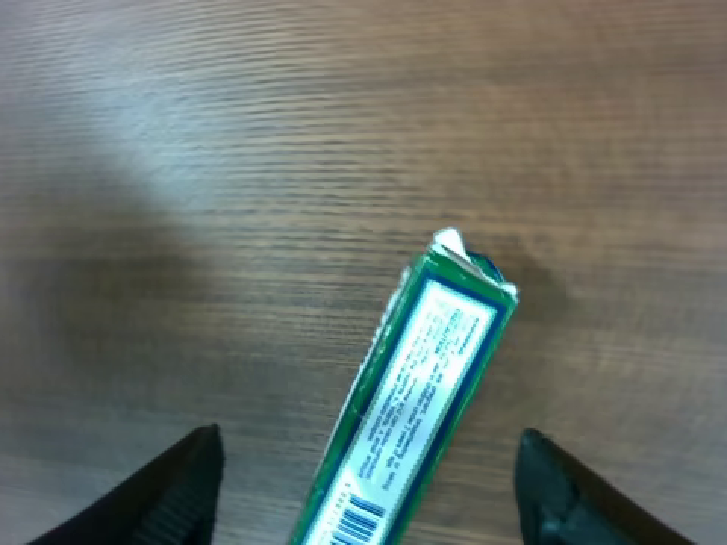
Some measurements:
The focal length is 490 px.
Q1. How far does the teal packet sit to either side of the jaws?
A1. right 0.020 m

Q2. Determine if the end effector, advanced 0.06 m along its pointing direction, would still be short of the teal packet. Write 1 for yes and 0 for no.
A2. 0

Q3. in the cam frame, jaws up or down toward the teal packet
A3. up

